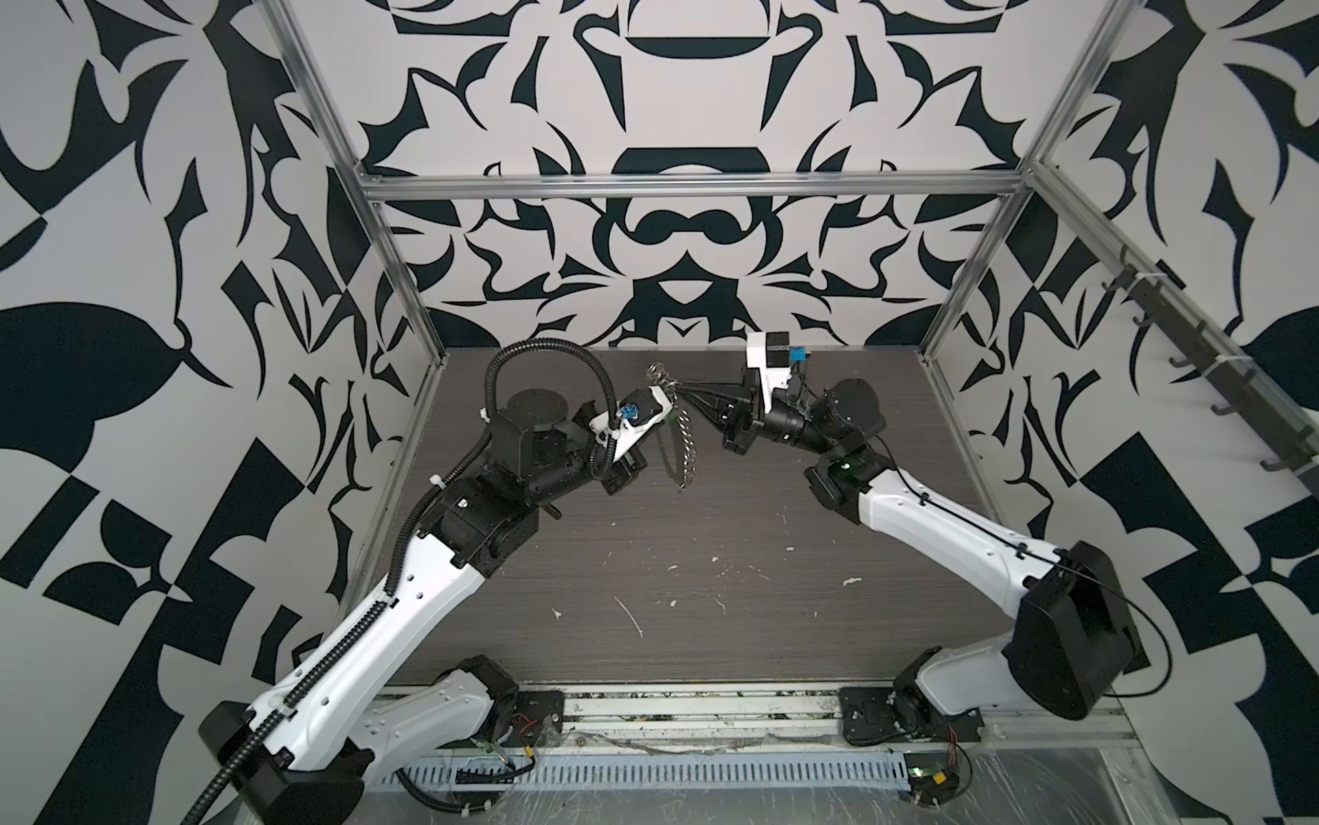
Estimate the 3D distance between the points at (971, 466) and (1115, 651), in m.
0.695
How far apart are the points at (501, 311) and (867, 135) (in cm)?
81.8
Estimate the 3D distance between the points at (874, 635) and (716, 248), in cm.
76.5
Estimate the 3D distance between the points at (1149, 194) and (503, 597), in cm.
113.2
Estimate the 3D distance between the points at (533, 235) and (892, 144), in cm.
67.9
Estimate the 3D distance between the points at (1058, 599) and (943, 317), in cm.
88.8
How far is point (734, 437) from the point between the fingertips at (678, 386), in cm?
9.0
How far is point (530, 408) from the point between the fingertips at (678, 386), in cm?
20.2
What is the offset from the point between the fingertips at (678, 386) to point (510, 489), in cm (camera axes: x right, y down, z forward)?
-16.5, 10.2, -12.8
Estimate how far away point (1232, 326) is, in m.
0.617
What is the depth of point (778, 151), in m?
0.922
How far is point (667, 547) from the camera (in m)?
0.927
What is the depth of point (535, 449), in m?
0.486
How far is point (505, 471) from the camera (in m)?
0.492
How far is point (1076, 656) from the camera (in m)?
0.422
